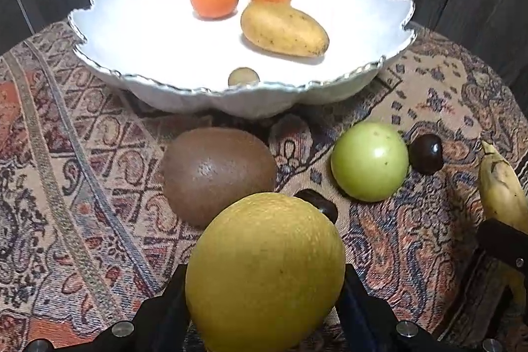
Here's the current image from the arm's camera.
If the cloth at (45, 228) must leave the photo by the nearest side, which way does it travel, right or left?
Left.
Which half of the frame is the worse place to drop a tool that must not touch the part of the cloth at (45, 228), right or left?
Left.
